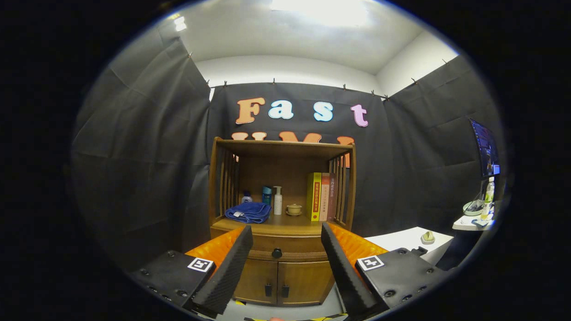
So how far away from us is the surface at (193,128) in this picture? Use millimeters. ~1204 millimeters
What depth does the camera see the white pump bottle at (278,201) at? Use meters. ~0.880 meters
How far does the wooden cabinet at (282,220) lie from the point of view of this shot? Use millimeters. ~720 millimeters
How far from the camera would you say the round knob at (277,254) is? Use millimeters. ~476 millimeters
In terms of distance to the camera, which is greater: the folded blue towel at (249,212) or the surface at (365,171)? The surface at (365,171)
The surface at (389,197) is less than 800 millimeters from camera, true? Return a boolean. False
